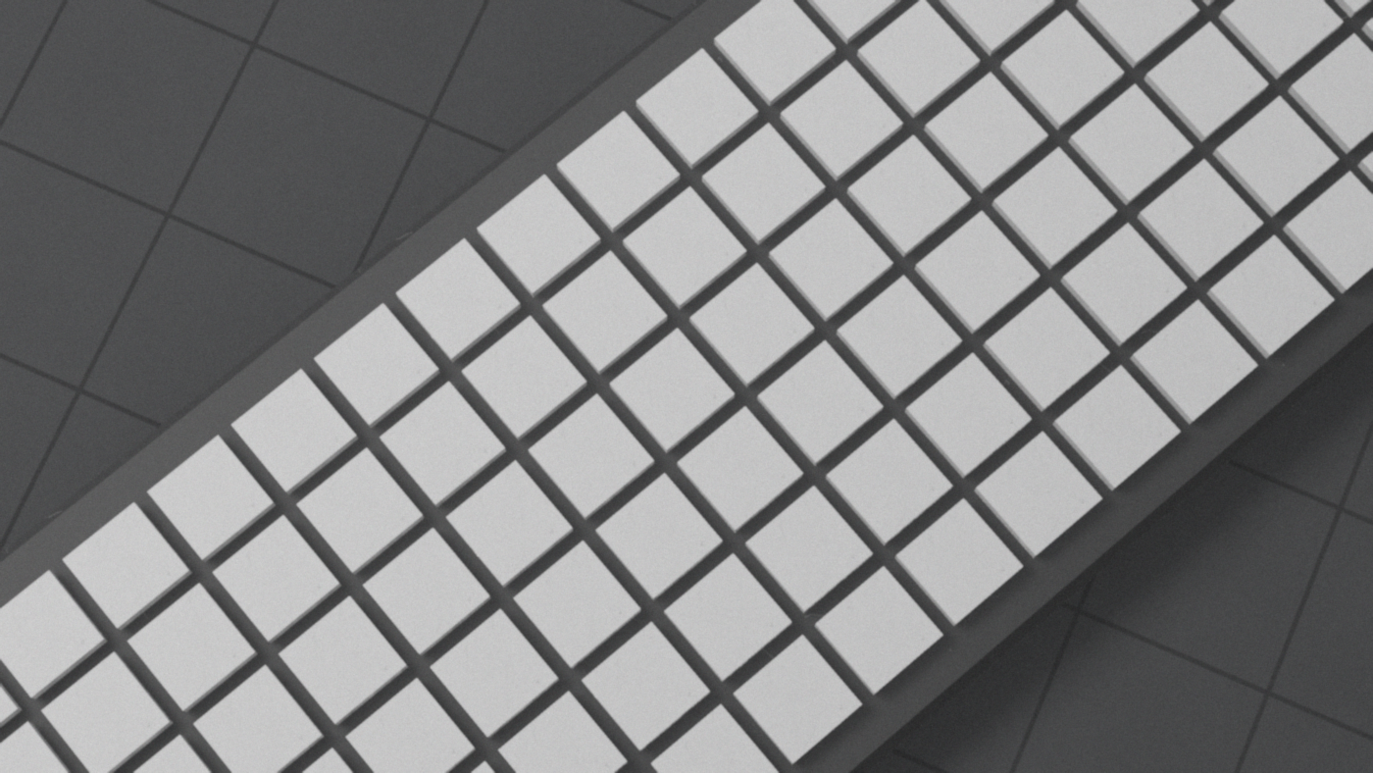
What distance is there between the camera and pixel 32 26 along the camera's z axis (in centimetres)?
49.5

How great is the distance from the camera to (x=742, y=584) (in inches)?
17.92

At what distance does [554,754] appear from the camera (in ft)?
1.47

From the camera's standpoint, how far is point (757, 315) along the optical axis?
466 millimetres

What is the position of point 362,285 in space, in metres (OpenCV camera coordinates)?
(-0.059, -0.018, 0.470)

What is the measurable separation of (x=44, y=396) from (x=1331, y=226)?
9.47 inches

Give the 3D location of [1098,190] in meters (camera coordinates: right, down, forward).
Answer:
(0.076, -0.036, 0.474)

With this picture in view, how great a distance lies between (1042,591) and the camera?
45.8 centimetres

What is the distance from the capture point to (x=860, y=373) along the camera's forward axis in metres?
0.47

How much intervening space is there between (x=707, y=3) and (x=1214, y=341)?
0.11 metres

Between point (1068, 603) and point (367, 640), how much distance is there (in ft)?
0.42

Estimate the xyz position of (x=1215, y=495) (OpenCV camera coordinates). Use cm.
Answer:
(9.8, 2.0, 47.6)

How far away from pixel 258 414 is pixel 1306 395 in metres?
0.19

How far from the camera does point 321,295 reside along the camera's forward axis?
484 millimetres

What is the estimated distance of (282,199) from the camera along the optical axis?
488 millimetres

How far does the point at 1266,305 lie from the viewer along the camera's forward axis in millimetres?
466

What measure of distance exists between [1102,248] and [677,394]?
0.271 feet

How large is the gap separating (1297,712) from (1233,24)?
12.8 centimetres
